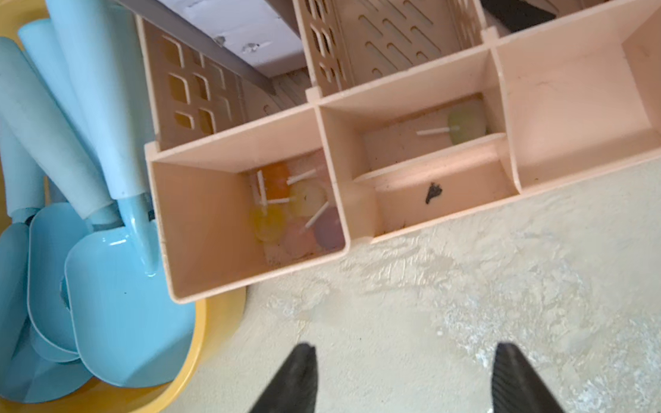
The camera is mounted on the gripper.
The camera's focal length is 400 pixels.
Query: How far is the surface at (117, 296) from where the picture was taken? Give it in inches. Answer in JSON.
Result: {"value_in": 10.4}
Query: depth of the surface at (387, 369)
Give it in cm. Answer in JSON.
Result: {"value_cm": 26.4}
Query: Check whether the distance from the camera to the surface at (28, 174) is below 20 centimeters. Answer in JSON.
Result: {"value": false}
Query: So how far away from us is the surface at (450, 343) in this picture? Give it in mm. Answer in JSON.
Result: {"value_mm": 251}
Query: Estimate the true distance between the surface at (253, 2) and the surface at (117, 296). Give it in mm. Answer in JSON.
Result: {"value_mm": 176}
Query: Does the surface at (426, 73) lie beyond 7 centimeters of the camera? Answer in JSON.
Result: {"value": true}
